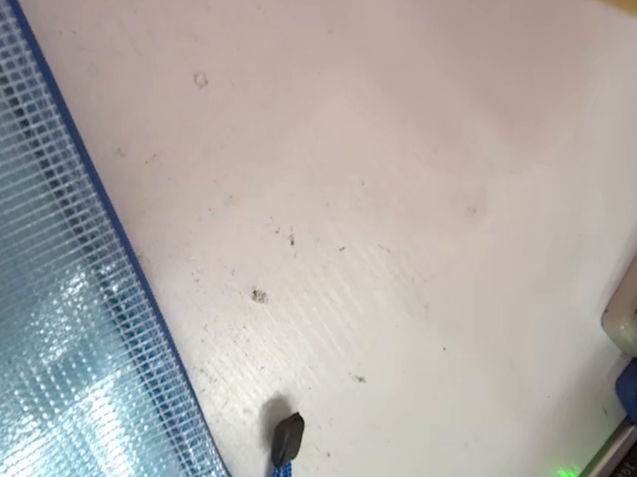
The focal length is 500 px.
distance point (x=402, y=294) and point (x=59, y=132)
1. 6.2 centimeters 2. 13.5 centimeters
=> 2.
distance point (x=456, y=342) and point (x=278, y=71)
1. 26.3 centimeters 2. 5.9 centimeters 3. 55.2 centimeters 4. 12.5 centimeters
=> 4.
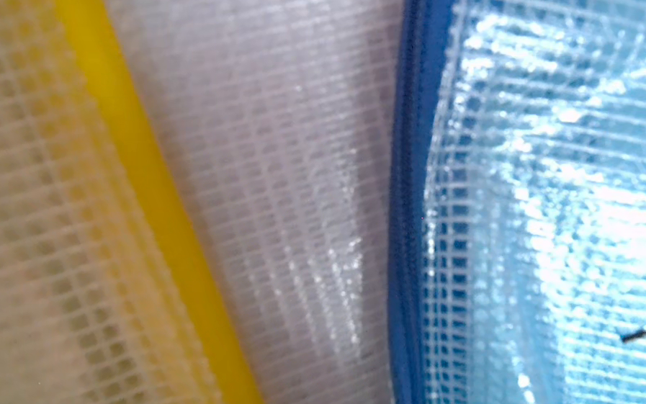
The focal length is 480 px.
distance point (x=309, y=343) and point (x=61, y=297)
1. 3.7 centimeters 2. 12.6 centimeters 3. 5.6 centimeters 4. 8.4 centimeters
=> 1.
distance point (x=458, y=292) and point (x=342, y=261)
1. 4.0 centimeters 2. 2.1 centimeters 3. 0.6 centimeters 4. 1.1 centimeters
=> 2.
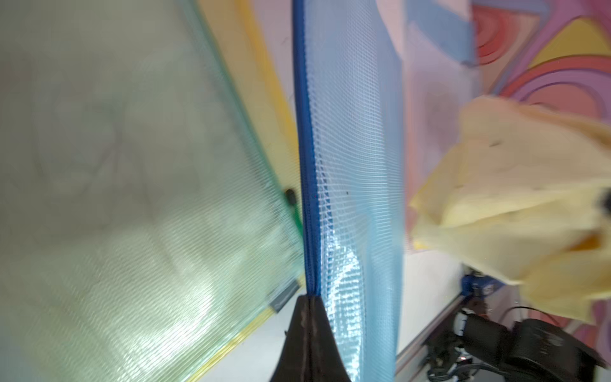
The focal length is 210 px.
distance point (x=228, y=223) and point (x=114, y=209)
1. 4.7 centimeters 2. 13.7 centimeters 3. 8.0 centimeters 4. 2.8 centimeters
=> 3.
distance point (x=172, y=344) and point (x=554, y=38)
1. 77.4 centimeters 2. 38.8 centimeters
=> 1.
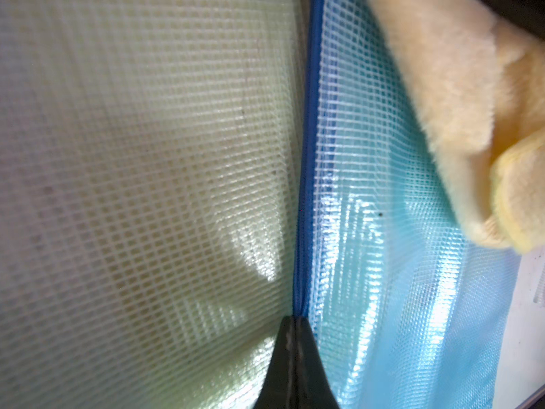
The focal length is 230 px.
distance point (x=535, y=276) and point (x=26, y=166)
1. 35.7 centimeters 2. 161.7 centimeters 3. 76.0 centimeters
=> 1.
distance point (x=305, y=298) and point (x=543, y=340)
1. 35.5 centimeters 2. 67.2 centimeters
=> 1.
